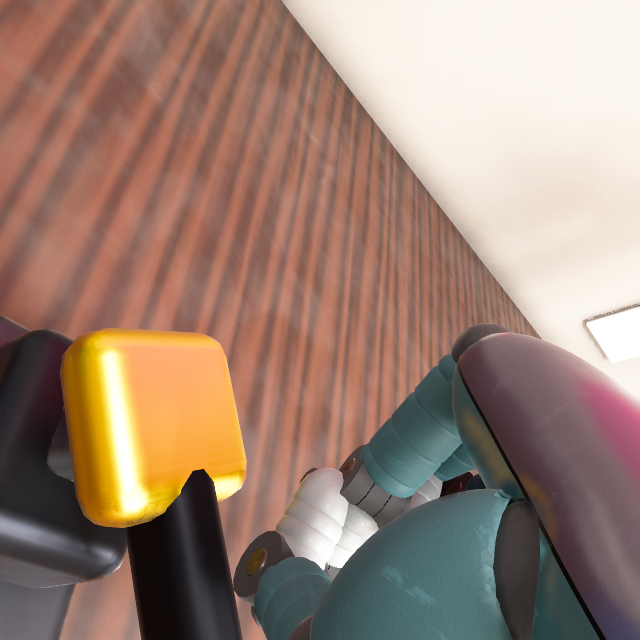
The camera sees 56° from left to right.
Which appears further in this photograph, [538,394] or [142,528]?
[142,528]

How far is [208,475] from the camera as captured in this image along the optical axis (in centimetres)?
16.5

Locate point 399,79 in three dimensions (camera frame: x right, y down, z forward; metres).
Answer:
(0.088, -0.266, 0.669)

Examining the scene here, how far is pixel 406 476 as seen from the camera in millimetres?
146

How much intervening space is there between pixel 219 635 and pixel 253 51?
0.49 m

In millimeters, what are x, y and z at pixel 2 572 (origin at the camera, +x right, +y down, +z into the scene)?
(-97, 77, 185)

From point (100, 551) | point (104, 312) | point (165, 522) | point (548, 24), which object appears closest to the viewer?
point (165, 522)

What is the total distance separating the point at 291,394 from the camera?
1.352 feet

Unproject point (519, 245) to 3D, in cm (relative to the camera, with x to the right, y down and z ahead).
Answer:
(28.5, -10.6, 86.4)

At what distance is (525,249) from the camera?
870 millimetres

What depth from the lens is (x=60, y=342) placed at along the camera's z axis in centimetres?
19.4

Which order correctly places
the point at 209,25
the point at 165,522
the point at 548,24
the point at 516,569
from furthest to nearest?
the point at 548,24 → the point at 209,25 → the point at 165,522 → the point at 516,569

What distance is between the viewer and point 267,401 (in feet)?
1.28

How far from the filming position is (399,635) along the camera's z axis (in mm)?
93

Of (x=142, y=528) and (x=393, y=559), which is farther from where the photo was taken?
(x=142, y=528)

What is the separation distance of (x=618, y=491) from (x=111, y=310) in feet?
0.90

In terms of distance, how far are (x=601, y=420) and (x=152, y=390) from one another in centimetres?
10.8

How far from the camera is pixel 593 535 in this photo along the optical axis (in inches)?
3.15

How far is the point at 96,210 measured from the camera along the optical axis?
0.32m

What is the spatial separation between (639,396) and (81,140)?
1.15m

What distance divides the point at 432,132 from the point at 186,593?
0.66m

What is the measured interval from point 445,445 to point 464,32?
59.1cm
